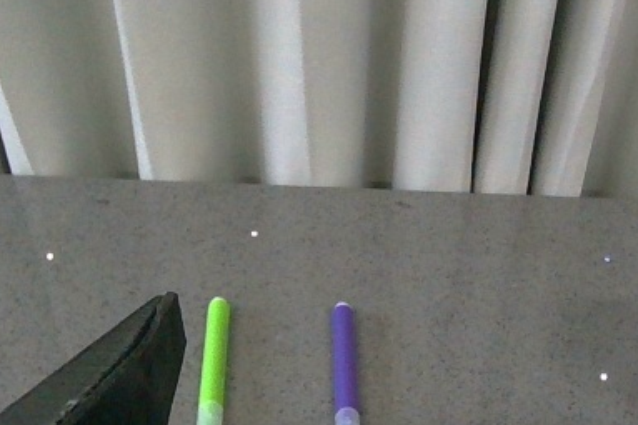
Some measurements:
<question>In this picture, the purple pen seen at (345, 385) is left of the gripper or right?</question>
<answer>Left</answer>
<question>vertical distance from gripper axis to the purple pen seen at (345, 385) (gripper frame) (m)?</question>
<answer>Down 0.267 m</answer>
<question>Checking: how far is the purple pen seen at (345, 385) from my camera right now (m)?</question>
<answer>About 0.440 m</answer>
